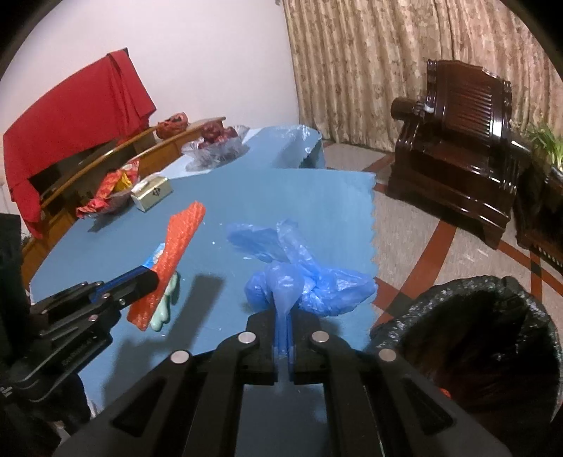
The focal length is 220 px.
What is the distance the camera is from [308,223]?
37.7 cm

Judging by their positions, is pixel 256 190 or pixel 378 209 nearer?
pixel 256 190

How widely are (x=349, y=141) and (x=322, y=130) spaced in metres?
0.37

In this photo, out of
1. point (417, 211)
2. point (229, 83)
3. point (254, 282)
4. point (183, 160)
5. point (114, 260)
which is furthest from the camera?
point (229, 83)

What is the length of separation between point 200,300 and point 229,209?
22.9 cm

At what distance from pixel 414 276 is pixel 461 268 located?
279 mm

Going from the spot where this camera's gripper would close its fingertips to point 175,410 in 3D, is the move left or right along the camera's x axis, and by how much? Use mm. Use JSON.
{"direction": "left", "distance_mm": 32}

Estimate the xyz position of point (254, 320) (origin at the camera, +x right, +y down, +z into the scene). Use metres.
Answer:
(-0.012, 0.037, 0.093)

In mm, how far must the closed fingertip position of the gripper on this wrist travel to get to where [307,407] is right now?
136

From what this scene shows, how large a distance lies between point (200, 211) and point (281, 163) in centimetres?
55.7

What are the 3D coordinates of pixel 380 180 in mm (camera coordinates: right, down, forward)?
(734, -438, 1441)

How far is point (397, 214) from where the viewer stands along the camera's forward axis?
1123mm

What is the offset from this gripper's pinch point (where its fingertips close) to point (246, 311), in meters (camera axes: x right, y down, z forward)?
(-0.046, 0.056, 0.136)

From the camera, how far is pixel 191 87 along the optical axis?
4.717ft

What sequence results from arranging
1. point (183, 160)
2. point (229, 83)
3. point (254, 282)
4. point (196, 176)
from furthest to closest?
point (229, 83)
point (183, 160)
point (196, 176)
point (254, 282)

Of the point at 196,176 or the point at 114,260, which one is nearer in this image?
the point at 114,260

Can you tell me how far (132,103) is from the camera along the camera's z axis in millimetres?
922

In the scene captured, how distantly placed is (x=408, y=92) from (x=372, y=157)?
0.76 m

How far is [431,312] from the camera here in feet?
0.60

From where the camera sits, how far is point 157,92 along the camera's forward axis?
1250mm

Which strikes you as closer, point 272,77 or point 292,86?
point 272,77

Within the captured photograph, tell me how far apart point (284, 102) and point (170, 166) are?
6.182ft

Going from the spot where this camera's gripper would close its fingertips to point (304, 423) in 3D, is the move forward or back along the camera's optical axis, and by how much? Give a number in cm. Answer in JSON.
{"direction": "forward", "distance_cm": 2.2}

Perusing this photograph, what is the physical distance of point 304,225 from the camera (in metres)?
0.38

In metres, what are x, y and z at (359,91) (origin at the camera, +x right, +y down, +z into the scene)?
(0.781, -1.475, 1.678)

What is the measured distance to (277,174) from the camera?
521 millimetres

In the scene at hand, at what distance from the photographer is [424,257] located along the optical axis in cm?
86.1
